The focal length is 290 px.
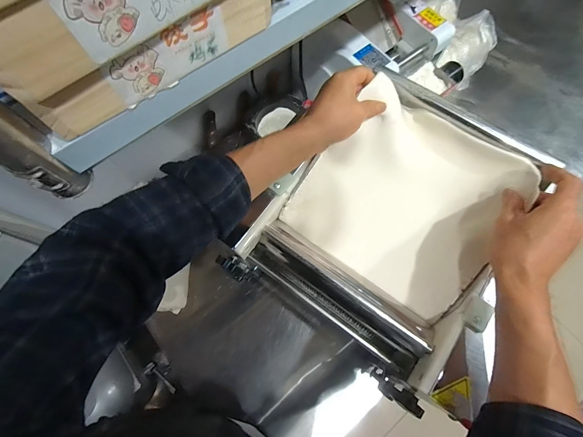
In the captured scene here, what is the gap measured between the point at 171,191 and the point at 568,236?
441 millimetres

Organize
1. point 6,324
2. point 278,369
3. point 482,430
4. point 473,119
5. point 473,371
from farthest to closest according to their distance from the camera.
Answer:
point 278,369, point 473,119, point 473,371, point 482,430, point 6,324

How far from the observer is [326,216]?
502 mm

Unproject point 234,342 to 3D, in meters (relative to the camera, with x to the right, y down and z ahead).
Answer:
(-0.140, 0.306, 0.727)

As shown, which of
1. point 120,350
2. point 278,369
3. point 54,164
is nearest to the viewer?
point 54,164

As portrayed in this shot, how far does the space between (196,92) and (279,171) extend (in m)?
0.144

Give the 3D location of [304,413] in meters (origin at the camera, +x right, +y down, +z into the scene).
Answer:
(0.031, 0.446, 0.673)

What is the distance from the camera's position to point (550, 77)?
1125mm

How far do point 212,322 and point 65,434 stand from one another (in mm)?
516

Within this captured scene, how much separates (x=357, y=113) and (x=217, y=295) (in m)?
0.574

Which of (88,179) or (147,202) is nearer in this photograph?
(88,179)

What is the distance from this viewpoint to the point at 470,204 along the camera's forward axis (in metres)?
0.444

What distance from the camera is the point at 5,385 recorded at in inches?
7.68

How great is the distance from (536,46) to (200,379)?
183.8cm

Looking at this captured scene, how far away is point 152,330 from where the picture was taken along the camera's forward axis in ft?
2.289

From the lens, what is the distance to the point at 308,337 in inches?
28.40

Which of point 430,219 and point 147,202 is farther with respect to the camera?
point 430,219

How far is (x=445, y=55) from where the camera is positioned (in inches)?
33.55

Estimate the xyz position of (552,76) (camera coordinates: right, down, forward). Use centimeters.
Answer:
(99.7, -54.2, 112.1)

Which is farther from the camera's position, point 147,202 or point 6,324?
point 147,202

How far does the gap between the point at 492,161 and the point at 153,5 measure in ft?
1.517

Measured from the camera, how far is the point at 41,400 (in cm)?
21.6

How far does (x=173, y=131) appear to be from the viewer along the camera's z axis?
0.766 metres
